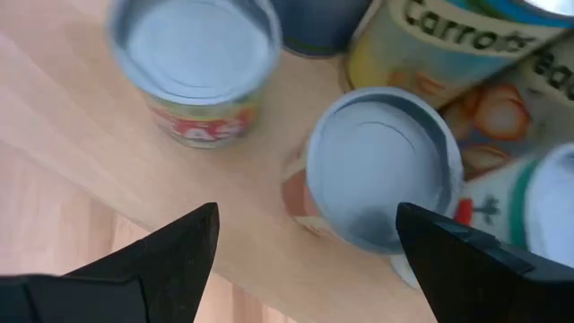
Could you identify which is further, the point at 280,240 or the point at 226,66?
the point at 280,240

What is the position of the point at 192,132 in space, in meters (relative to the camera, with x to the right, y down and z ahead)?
(-0.042, -0.014, 0.133)

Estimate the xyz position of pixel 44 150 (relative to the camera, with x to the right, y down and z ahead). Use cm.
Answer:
(-12.1, -0.7, 14.4)

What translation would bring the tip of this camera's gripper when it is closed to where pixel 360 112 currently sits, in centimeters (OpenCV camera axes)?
(2.1, -3.9, 0.9)

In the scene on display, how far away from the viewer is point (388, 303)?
157 mm

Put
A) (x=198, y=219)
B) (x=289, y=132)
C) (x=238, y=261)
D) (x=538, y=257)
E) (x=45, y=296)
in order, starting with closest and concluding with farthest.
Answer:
1. (x=45, y=296)
2. (x=538, y=257)
3. (x=198, y=219)
4. (x=238, y=261)
5. (x=289, y=132)

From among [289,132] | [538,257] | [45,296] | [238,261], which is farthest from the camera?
[289,132]

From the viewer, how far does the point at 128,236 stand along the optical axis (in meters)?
0.271

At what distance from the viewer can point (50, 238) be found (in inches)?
10.23

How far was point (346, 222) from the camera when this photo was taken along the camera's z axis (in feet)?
0.351

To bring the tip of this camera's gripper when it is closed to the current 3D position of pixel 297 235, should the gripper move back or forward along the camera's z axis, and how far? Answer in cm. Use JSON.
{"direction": "forward", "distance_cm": 4.7}

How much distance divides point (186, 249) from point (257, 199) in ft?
0.263

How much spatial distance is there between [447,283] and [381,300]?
0.088 meters

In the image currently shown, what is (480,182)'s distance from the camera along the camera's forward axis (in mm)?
112

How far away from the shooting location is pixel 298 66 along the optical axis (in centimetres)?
18.1

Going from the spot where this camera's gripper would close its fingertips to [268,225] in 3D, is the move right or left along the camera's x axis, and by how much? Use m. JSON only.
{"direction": "left", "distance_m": 0.019}

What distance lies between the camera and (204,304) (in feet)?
0.882

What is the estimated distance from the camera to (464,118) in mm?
159

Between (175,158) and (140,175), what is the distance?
0.063ft

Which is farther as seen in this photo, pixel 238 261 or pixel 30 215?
pixel 30 215

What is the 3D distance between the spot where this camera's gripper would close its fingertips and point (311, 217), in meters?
0.013

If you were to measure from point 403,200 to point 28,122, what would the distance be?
18.3cm

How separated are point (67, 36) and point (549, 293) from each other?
222 millimetres

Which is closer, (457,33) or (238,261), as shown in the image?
(457,33)

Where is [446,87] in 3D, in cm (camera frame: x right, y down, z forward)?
(7.5, -3.5, 13.4)

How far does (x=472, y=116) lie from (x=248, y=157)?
0.402ft

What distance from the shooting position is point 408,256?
99 mm
